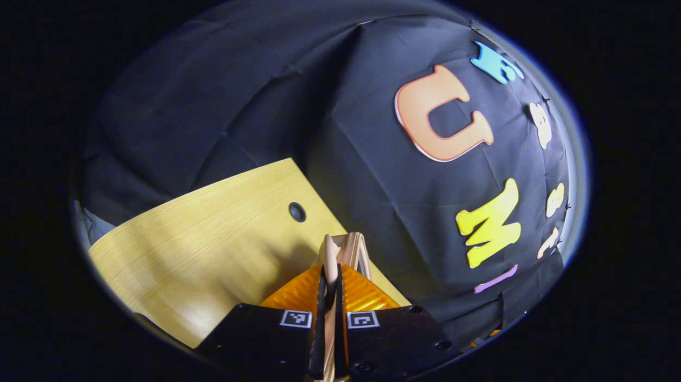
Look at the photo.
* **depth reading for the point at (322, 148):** 46 cm
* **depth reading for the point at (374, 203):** 49 cm
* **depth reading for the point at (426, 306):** 64 cm
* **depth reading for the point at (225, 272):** 17 cm
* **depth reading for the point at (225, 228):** 21 cm
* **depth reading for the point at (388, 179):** 46 cm
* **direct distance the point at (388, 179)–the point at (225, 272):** 44 cm
